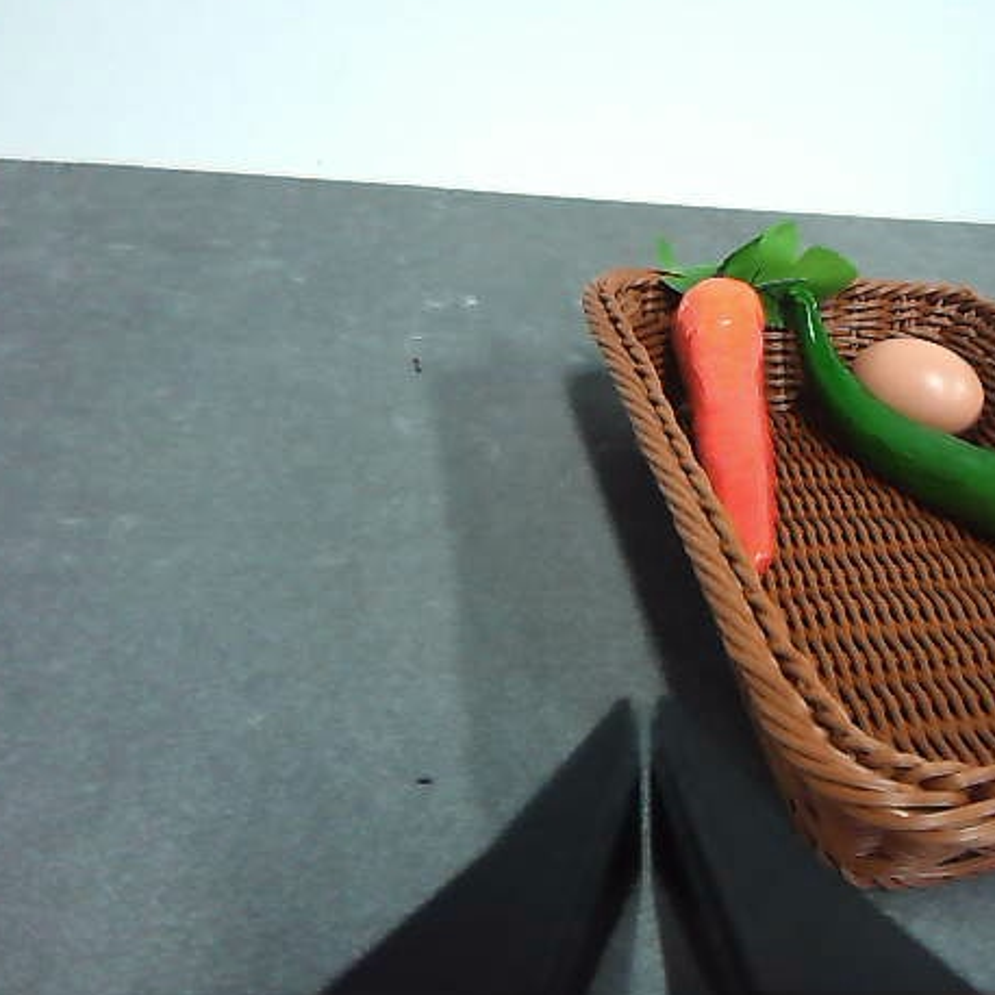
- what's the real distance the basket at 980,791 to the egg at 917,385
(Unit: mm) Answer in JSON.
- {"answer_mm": 246}
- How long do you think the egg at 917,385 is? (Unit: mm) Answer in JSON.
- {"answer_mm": 56}
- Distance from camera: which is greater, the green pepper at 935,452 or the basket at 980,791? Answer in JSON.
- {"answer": "green pepper"}
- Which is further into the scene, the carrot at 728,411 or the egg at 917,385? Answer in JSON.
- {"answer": "egg"}
